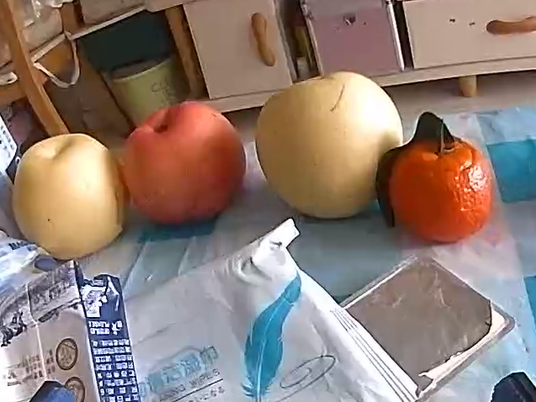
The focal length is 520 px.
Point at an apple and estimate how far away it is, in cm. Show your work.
Pixel: (185, 161)
Edges: (126, 184), (242, 144)
Size in the image = √((242 - 126)² + (184 - 144)²) = 123 px
Real size ≈ 7.5 cm
Distance from the camera = focal length · real size / size in the image = 520 · 7.5 / 123 = 31.7 cm
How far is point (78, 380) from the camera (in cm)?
16.0
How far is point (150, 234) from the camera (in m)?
0.328
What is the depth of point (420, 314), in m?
0.206
